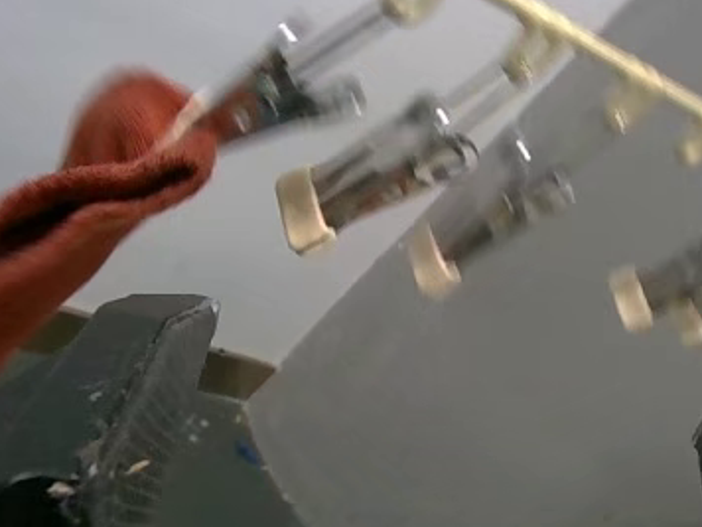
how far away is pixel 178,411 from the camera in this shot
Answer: 3.3 in
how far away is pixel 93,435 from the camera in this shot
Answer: 2.5 in
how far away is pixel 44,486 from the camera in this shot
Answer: 2.4 in
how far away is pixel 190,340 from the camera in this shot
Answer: 3.4 in
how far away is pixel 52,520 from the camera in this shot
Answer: 2.4 in
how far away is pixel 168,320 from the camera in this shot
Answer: 3.2 in
